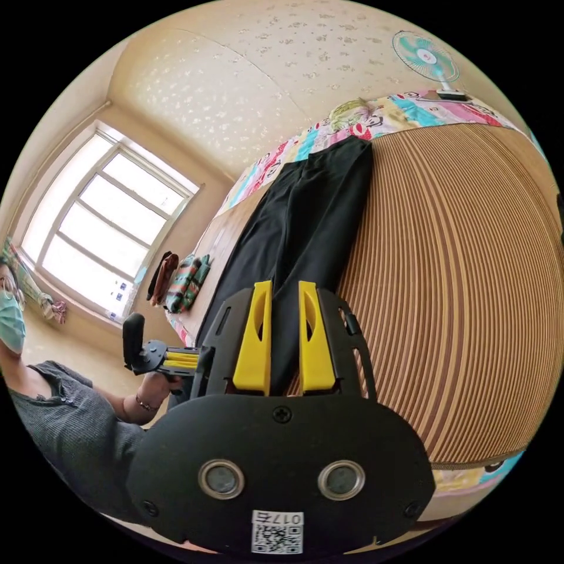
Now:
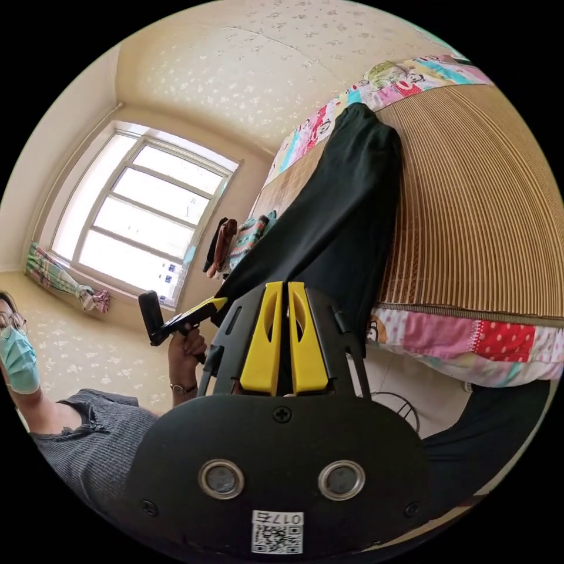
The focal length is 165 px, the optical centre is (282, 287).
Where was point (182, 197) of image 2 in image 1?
[141, 214]
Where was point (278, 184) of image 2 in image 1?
[222, 221]
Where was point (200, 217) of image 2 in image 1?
[154, 237]
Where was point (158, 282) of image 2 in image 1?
[110, 299]
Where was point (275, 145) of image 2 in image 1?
[236, 173]
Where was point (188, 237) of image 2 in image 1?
[142, 257]
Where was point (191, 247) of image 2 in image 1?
[143, 268]
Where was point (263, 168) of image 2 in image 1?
[221, 195]
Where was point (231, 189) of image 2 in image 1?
[188, 213]
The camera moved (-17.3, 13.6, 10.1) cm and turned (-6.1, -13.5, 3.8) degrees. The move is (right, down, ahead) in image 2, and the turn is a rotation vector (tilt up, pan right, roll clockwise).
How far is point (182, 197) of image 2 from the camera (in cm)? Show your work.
Same point in image 1: (141, 214)
Lens distortion: too large to triangulate
Depth by eye ≈ 150.9 cm
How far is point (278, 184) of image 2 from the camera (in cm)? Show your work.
Same point in image 1: (222, 221)
Lens distortion: too large to triangulate
Depth by eye ≈ 95.8 cm
